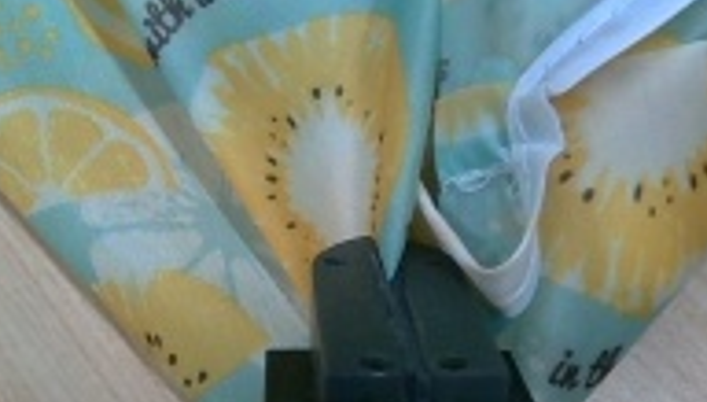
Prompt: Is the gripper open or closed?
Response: The gripper looks closed, with its two dark fingers together.

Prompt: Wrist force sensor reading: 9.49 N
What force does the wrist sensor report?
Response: The wrist sensor reports a force of 9.49 N.

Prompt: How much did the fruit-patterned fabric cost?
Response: I can't tell its price from the photo.

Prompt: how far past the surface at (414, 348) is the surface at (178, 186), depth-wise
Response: 2.3 cm

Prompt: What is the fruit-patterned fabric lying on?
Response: A pale, wood-look surface.

